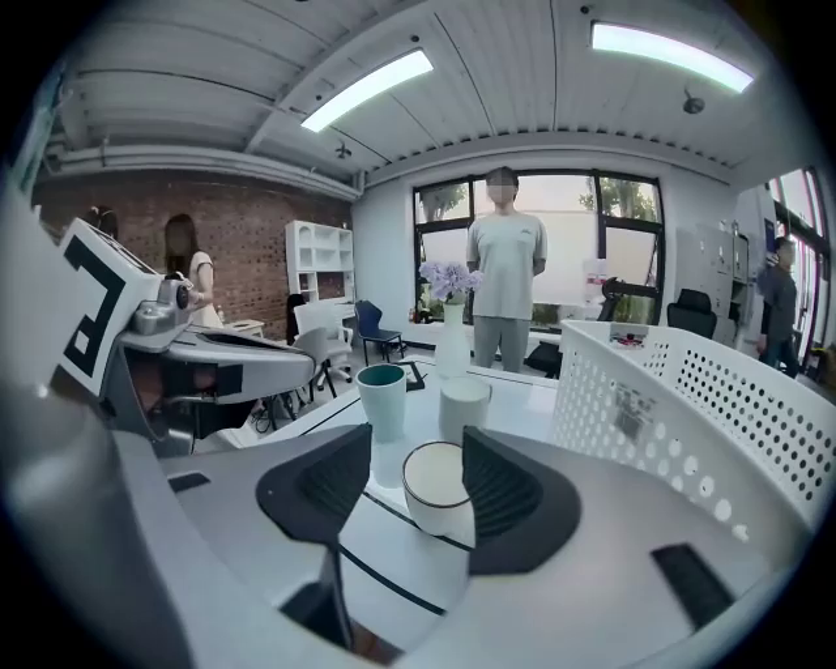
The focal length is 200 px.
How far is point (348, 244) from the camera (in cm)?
288.8
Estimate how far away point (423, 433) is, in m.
0.34
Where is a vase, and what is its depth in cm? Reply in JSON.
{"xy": [452, 350], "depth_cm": 52.0}
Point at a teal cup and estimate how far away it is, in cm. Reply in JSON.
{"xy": [380, 400], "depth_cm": 28.1}
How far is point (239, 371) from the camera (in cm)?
9.6
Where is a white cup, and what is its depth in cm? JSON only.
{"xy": [439, 491], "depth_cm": 14.0}
